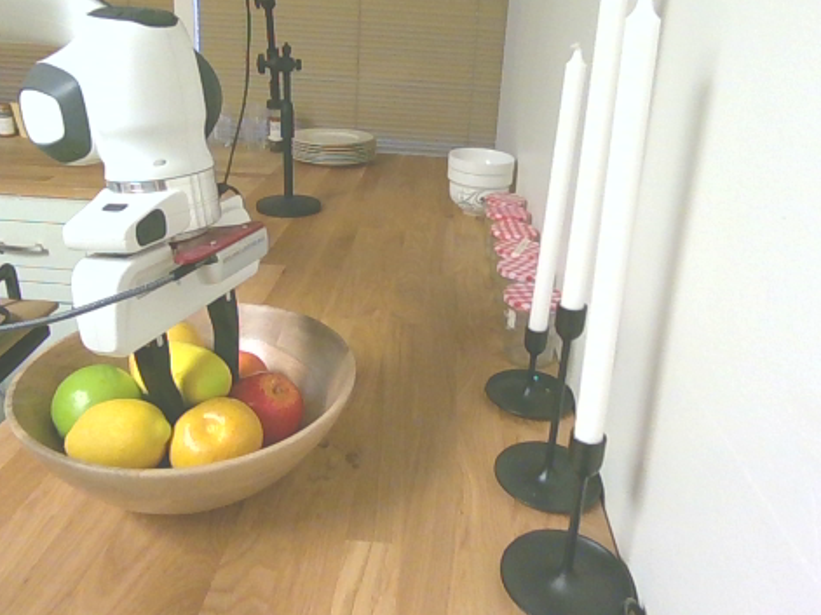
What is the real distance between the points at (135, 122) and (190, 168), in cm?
5.4
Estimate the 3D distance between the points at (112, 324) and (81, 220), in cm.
8.4
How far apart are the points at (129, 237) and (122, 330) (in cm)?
7.2
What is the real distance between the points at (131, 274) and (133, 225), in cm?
4.2
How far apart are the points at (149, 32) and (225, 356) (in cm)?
30.4
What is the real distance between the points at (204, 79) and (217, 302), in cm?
21.0
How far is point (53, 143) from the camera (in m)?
0.556
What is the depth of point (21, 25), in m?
0.686
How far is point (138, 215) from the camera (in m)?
0.511
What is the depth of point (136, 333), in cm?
53.0
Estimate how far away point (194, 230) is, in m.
0.568
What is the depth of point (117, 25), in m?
0.507
